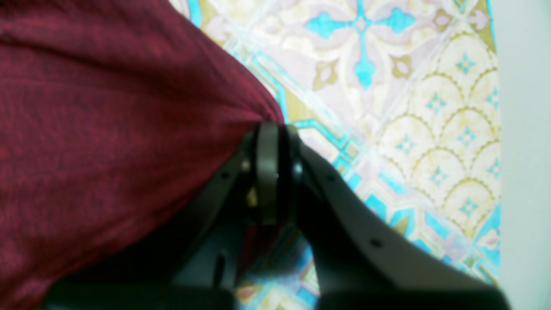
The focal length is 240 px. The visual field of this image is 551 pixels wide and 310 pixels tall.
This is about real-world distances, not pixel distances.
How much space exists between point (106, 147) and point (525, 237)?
9.51 inches

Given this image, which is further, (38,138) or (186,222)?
(38,138)

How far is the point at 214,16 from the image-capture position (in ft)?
0.348

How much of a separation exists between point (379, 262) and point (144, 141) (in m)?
0.097

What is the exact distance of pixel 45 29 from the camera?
0.296ft

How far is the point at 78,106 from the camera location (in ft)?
0.314

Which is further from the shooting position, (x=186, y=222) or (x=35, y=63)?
(x=35, y=63)

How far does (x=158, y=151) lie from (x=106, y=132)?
0.073 ft

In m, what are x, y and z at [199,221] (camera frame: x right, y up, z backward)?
(-0.020, -0.018, -0.063)

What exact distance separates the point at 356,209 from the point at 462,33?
129 millimetres

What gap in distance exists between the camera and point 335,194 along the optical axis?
2.86 inches

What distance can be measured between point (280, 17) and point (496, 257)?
0.619ft

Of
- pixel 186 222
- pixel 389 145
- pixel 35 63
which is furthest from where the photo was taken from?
pixel 389 145

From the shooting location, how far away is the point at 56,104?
0.094 m

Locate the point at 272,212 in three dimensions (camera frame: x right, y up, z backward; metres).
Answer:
(-0.001, -0.024, -0.097)

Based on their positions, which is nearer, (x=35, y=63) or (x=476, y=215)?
(x=35, y=63)

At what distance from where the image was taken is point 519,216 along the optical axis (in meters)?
0.145

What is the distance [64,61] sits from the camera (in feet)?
0.306

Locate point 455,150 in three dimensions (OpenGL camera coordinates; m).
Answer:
(0.102, 0.003, -0.132)

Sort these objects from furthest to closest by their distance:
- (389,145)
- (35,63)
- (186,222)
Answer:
(389,145)
(35,63)
(186,222)

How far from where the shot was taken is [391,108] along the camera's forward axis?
12.4cm

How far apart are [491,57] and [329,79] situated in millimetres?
99

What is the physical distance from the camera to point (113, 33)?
0.307ft
